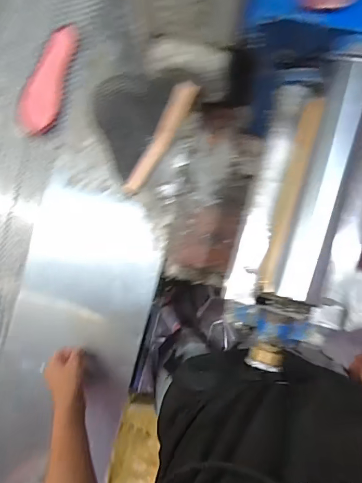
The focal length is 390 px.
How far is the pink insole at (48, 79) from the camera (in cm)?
77.2
